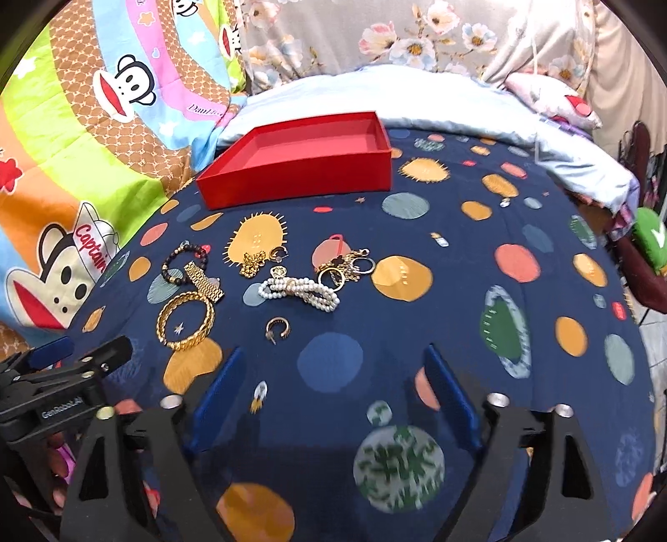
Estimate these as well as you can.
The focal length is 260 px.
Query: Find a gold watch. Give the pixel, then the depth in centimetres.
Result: (188, 304), 20.7 cm
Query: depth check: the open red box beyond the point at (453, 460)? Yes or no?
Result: Yes.
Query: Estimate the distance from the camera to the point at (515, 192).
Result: 27.2 cm.
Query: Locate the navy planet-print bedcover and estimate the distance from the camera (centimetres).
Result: (459, 317), 16.9 cm
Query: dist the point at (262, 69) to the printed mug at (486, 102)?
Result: Not in this picture.
